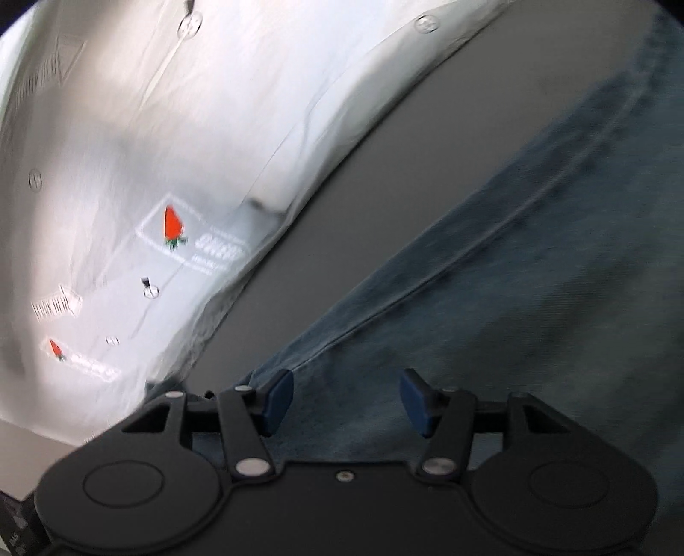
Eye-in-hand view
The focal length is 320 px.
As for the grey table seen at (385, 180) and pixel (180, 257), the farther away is pixel (180, 257).
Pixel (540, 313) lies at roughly 15 cm from the camera.
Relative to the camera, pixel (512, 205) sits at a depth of 19 cm.
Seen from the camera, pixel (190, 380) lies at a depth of 62 cm.
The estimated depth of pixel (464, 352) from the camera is 18 cm.
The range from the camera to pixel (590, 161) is 15 cm.
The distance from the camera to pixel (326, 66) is 35 cm.
